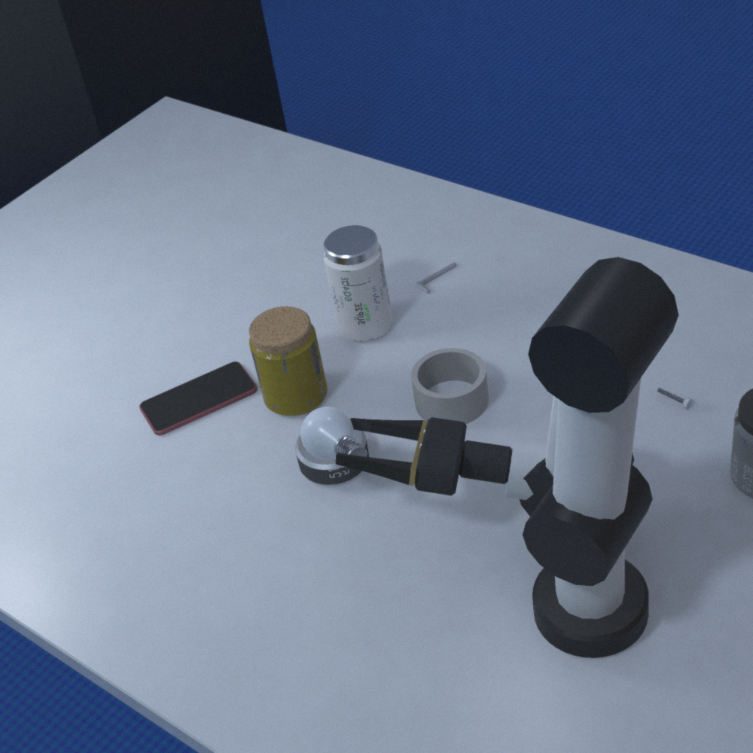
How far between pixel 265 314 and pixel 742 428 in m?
0.581

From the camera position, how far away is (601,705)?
1.230m

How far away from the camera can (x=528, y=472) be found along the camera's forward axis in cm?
131.6

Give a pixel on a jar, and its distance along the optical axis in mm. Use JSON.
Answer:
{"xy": [358, 283], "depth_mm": 1611}

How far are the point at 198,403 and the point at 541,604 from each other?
556 millimetres

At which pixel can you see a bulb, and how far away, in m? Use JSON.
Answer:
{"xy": [330, 434], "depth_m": 1.350}

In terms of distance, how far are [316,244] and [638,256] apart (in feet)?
1.526

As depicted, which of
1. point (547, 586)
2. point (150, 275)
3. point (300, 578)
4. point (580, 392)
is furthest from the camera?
point (150, 275)

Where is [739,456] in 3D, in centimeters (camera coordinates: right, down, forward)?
(39.2, 8.7, 137.2)

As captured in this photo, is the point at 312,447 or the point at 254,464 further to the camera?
the point at 254,464

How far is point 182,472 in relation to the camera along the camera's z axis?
5.065 ft

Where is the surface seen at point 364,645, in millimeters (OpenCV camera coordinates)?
(-13, 280, 1318)

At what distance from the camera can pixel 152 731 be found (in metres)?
2.233

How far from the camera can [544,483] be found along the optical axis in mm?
1302

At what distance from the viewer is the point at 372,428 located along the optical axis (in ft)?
4.609

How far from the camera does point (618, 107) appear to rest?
356.5 centimetres

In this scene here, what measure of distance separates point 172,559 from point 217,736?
0.809 feet

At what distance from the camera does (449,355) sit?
1575 millimetres
